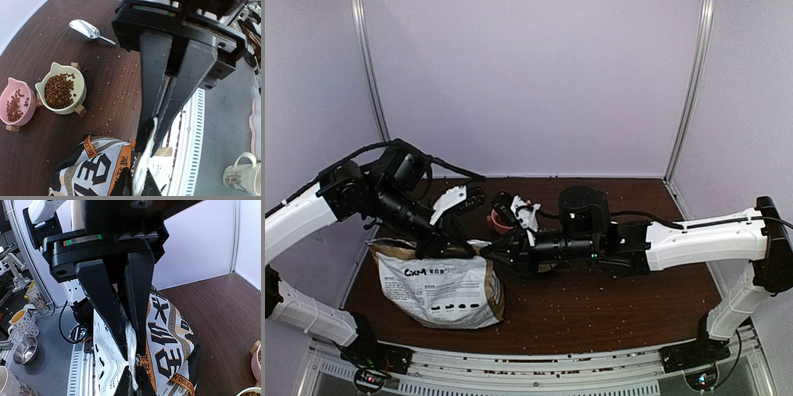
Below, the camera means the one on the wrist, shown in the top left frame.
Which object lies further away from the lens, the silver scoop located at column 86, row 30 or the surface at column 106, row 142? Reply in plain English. Of the silver scoop located at column 86, row 30 and the surface at column 106, row 142, the camera is farther from the silver scoop located at column 86, row 30.
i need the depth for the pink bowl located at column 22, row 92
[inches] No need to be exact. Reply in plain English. Looking through the camera, the pink bowl located at column 22, row 92 is about 13 inches away.
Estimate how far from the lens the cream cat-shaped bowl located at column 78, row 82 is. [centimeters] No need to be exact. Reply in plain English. The cream cat-shaped bowl located at column 78, row 82 lies at roughly 35 centimeters from the camera.
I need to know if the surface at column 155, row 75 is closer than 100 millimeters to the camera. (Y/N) Y
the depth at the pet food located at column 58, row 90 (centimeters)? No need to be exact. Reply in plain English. Seen from the camera, the pet food located at column 58, row 90 lies at a depth of 32 centimeters.
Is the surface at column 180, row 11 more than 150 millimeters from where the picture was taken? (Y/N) N
